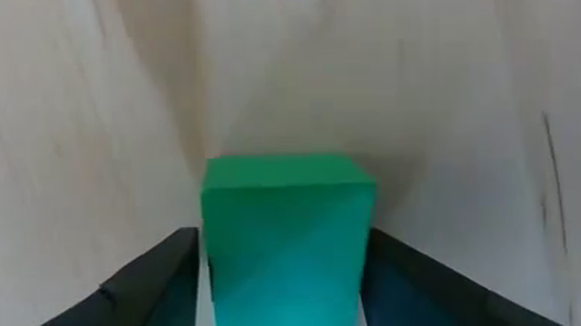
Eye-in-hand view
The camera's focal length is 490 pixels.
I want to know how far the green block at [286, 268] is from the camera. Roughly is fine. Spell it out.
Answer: ten centimetres
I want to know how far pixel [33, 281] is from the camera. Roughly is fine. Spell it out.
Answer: eleven centimetres
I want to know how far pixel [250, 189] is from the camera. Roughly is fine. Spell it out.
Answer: nine centimetres
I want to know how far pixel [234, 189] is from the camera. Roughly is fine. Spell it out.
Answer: nine centimetres
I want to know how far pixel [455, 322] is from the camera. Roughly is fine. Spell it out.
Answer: seven centimetres
